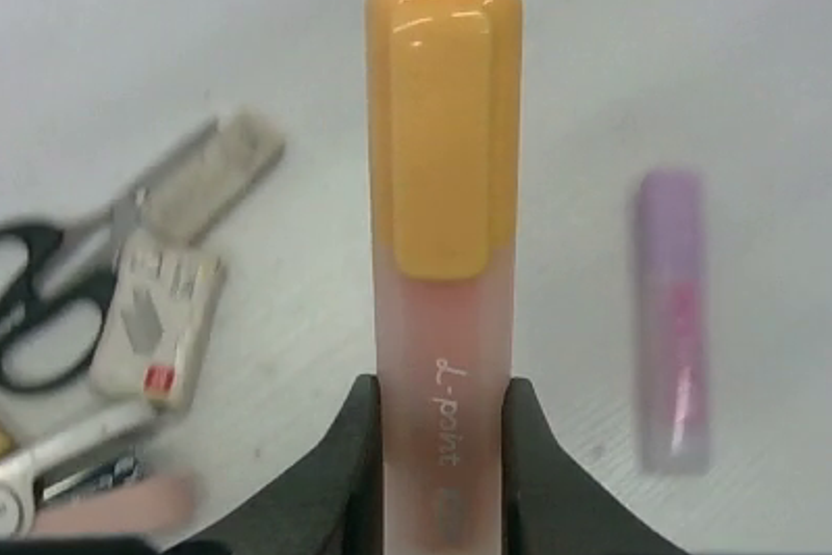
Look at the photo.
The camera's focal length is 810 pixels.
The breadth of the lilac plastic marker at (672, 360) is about 2.4 cm.
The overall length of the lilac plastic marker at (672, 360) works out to 11.9 cm.
